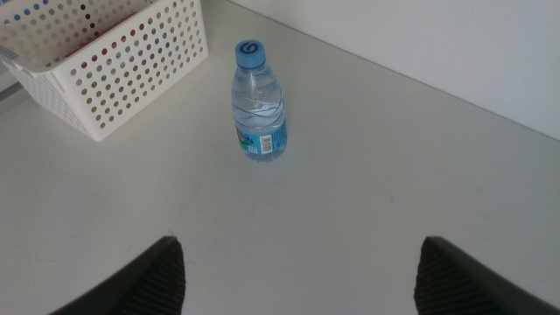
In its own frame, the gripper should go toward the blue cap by 3.9 centimeters left and 3.3 centimeters up.
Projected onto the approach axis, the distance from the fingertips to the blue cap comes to 32.9 centimeters.
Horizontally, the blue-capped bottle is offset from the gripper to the left.
